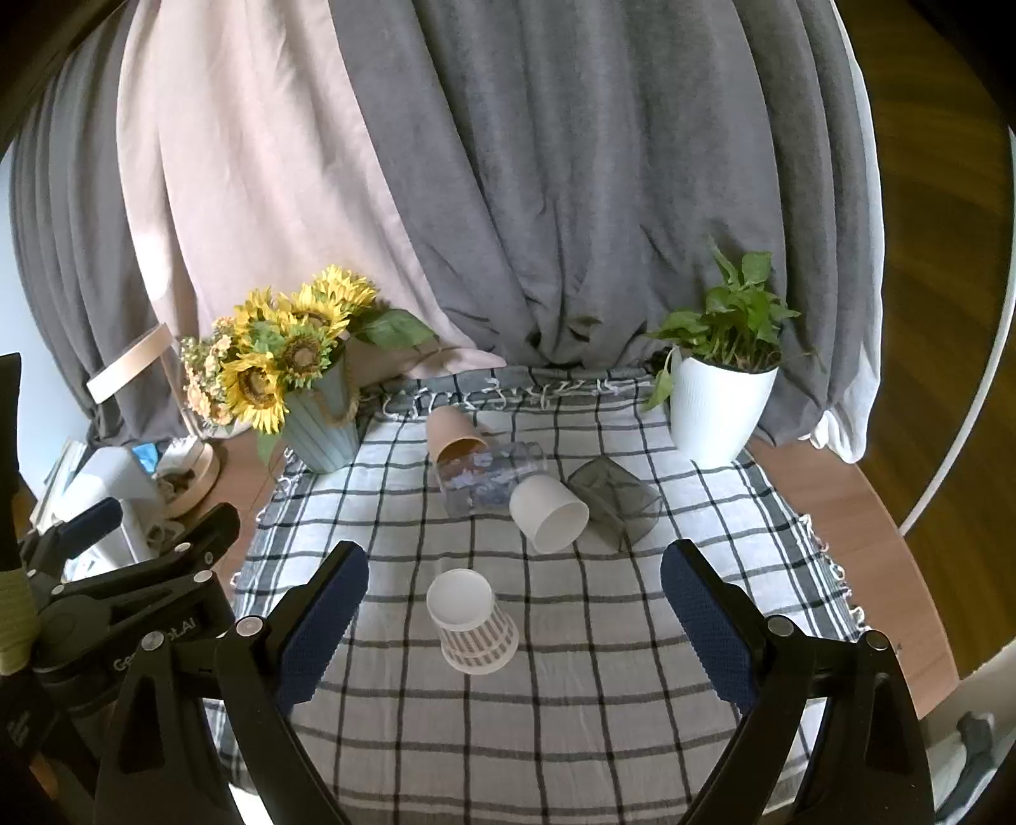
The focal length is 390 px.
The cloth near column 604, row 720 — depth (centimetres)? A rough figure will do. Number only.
26
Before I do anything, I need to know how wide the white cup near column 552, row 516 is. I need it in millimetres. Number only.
86
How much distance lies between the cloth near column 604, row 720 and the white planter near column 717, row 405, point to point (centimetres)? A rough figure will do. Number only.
35
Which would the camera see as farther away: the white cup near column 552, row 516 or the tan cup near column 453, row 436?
tan cup
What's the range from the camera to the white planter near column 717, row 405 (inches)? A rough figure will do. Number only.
16
